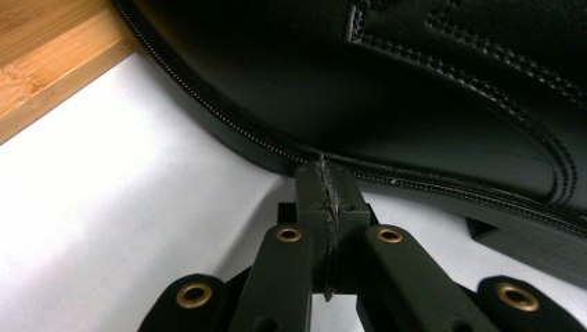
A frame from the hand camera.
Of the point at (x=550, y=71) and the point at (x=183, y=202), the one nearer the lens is the point at (x=550, y=71).
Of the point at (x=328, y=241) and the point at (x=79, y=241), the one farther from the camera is the point at (x=79, y=241).
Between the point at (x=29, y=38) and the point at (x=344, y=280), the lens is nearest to the point at (x=344, y=280).
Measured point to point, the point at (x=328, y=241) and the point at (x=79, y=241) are 8.4cm apart.
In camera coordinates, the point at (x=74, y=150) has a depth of 11.3cm.
